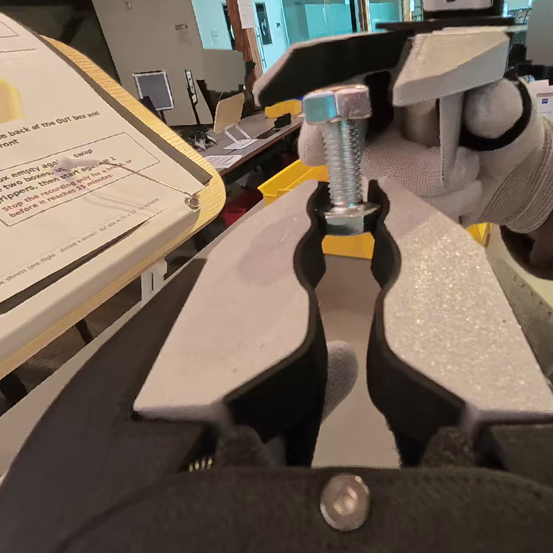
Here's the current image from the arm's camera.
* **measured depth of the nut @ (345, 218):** 10.3 centimetres
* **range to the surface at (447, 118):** 12.7 centimetres
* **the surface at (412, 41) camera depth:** 10.7 centimetres
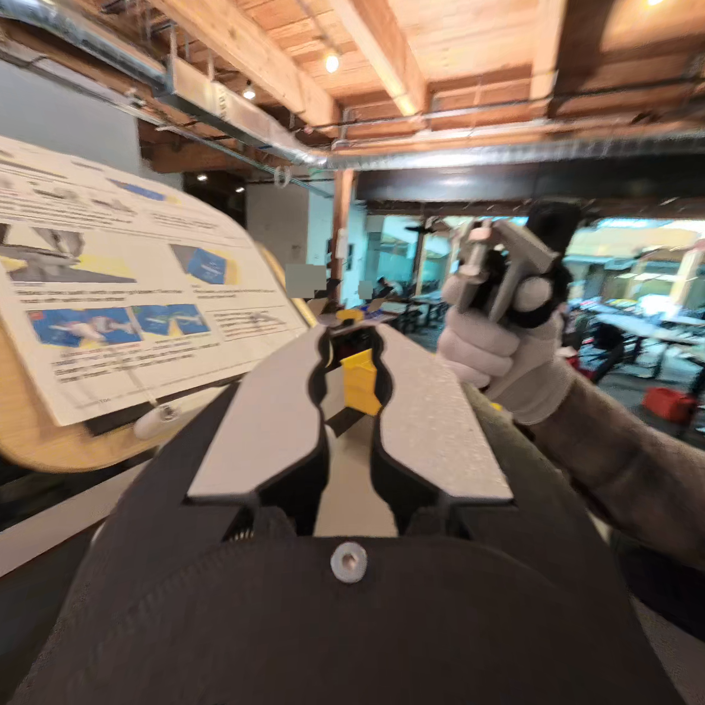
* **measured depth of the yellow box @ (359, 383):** 60.0 centimetres
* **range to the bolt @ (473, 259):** 18.4 centimetres
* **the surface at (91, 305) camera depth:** 24.0 centimetres
